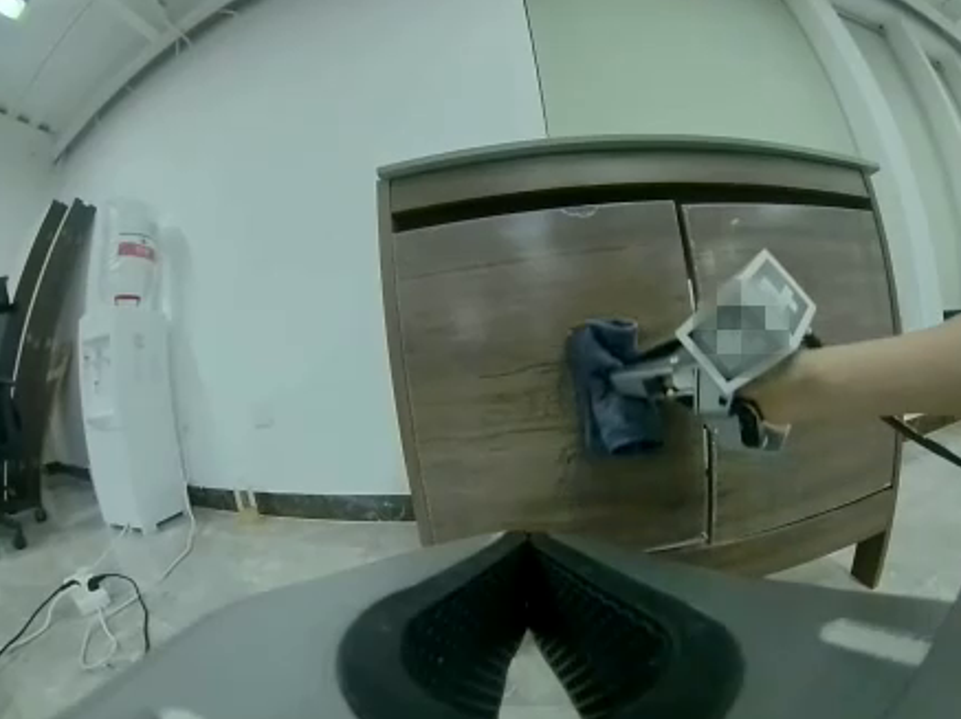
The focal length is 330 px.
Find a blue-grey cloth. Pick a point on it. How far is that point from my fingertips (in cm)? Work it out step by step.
Where the fingertips would meet: pixel (541, 525), depth ≈ 11.0 cm
Blue-grey cloth: pixel (614, 425), depth ≈ 33.4 cm
Forward = object depth - fingertip depth = 33.4 - 11.0 = 22.4 cm
Right of the fingertips ≈ 9.2 cm
Down from the fingertips ≈ 0.1 cm
Distance = √(forward² + right² + down²) = √(22.4² + 9.2² + 0.1²) = 24.2 cm
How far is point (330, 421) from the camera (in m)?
0.951
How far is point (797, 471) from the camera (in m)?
0.368
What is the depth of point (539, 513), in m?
0.392
